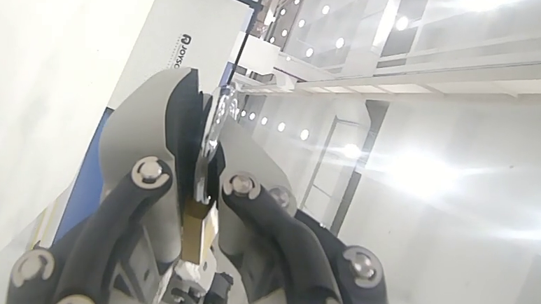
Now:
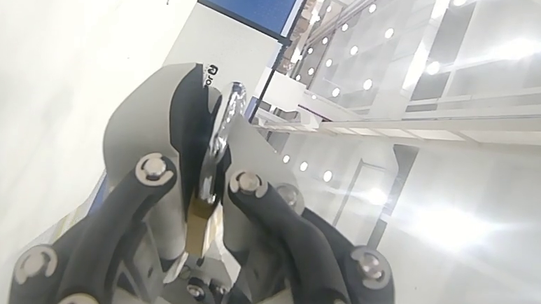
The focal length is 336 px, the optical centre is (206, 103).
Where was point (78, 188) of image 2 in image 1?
[61, 176]
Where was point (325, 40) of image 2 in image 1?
[297, 1]
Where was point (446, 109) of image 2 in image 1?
[415, 63]
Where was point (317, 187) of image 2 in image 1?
[295, 145]
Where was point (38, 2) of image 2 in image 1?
[6, 25]
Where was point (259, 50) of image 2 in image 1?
[231, 14]
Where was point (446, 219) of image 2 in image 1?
[416, 167]
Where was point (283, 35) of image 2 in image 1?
[254, 0]
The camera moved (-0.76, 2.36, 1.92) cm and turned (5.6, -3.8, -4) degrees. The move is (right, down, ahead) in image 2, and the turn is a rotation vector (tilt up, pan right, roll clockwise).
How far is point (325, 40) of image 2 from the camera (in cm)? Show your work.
Same point in image 1: (297, 1)
Lens distortion: small
Without the rotation = (297, 1) rotated by (-5.6, 3.8, 4) degrees = (325, 41)
Parallax in y = 41 - 40 = 1 px, too small to triangulate
Estimated depth ≈ 812.7 cm
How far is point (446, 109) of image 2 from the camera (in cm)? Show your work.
Same point in image 1: (415, 63)
Lens distortion: too large to triangulate
Estimated depth ≈ 543.6 cm
